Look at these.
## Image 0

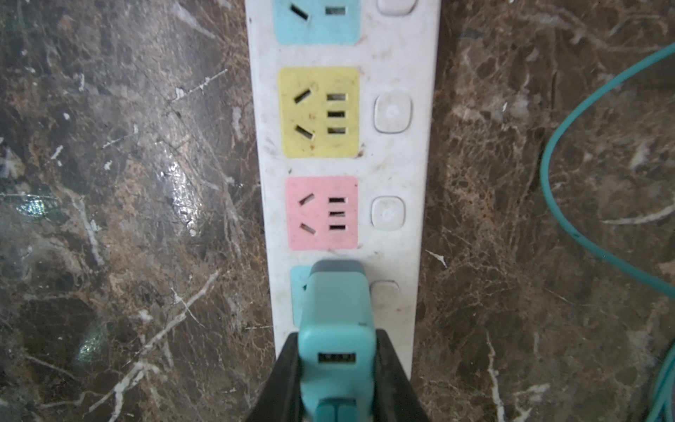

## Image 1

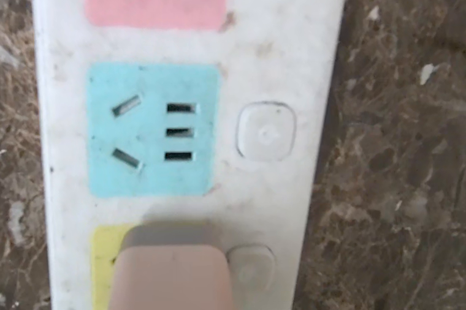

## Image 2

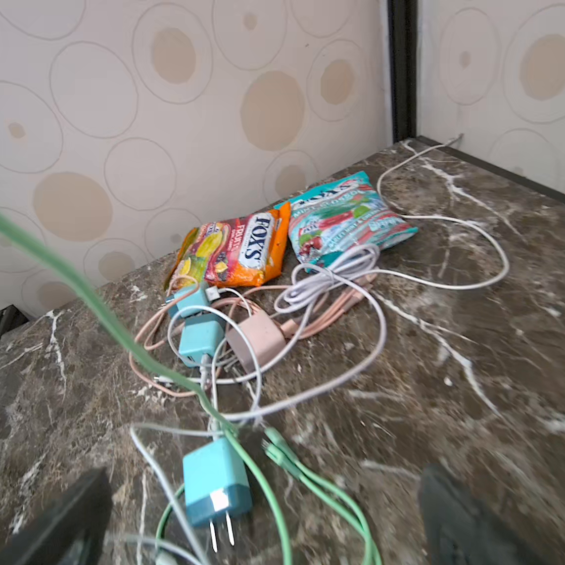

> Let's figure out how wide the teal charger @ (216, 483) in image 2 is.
4.5 centimeters
